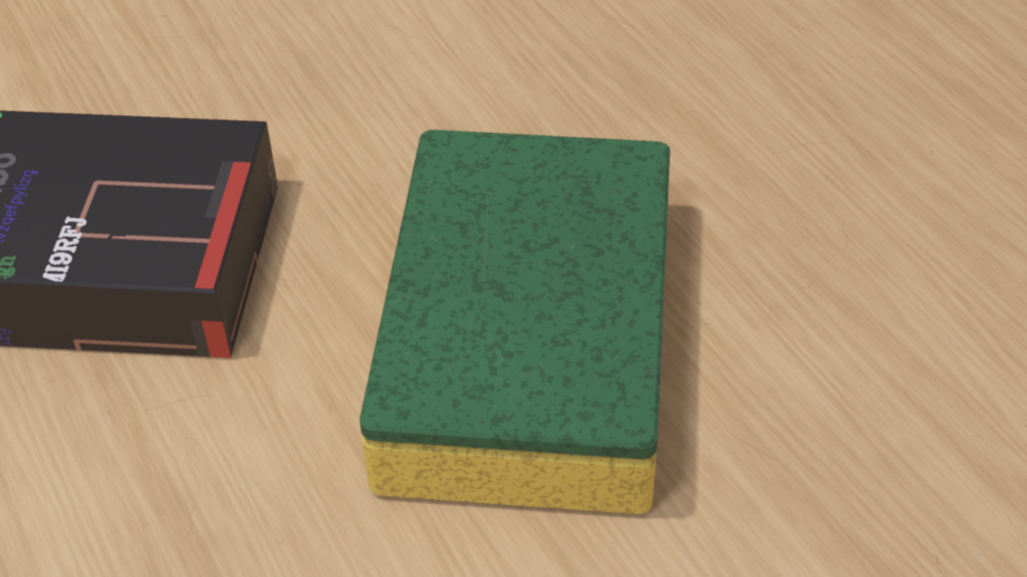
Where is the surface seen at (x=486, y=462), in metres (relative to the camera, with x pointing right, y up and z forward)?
(-0.006, -0.041, 0.365)

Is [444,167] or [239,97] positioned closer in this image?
[444,167]

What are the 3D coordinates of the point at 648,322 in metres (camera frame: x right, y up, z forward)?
(0.033, -0.008, 0.381)

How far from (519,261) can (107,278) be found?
0.349 feet

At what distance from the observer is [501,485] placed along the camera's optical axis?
37.1 cm

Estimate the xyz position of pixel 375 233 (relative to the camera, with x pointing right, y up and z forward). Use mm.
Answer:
(-40, 16, 445)

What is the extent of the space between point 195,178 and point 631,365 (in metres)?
0.136

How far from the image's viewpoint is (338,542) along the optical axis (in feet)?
1.220

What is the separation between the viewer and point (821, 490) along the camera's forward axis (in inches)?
14.97

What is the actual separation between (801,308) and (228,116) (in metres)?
0.189

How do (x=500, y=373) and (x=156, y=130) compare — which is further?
(x=156, y=130)

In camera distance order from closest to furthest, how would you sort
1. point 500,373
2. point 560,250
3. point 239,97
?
point 500,373
point 560,250
point 239,97

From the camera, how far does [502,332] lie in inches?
14.92

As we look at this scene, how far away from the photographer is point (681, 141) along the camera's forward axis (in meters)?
0.471

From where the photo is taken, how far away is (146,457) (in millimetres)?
391

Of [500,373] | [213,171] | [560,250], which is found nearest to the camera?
[500,373]

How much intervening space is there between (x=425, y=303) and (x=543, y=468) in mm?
54

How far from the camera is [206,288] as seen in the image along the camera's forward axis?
39.4 centimetres

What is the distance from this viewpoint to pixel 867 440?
0.391 meters

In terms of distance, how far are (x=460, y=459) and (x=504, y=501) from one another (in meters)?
0.019

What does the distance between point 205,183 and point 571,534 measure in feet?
0.462

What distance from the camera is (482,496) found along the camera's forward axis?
0.375 meters

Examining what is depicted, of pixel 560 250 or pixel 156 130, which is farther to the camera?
pixel 156 130
